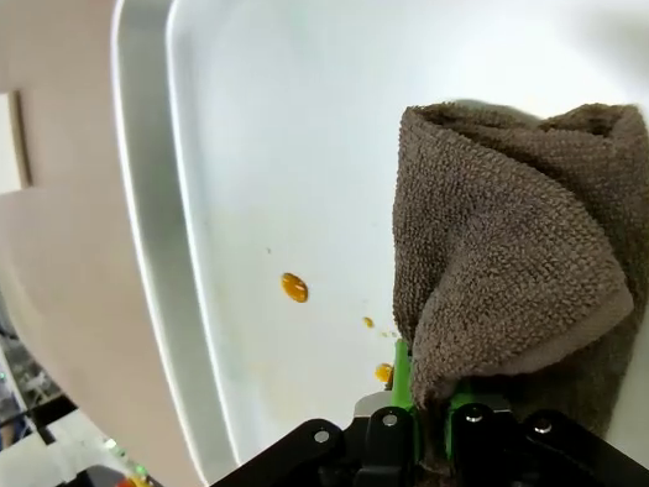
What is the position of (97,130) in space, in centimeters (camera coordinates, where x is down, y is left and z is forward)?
(-7.6, 15.6, 27.5)

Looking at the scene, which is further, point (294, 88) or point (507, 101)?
point (294, 88)

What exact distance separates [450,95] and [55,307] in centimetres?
50.5

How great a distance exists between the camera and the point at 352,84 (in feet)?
0.494

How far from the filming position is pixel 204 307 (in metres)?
0.248

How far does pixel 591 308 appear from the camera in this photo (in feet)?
0.297

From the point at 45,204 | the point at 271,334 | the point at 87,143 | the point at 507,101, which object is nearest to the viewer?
the point at 507,101

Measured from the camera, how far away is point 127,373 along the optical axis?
36.7 centimetres

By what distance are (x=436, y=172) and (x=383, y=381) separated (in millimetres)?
104

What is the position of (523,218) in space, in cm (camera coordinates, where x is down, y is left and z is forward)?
(-0.6, -4.7, 9.9)

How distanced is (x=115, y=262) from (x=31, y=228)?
0.231 meters

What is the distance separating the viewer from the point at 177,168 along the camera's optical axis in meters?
0.224

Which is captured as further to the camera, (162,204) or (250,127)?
(162,204)

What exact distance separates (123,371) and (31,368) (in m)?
2.163

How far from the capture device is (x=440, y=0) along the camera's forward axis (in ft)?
0.401

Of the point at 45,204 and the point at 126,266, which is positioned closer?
the point at 126,266

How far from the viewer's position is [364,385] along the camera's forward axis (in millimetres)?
191

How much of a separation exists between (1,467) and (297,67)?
0.827 m

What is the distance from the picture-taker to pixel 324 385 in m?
0.206

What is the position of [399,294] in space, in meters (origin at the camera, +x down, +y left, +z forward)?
(0.015, -0.022, 0.132)

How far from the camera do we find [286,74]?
0.167 m

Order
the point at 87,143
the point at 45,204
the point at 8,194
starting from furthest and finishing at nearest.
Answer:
1. the point at 8,194
2. the point at 45,204
3. the point at 87,143

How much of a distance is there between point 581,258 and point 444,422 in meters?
0.054
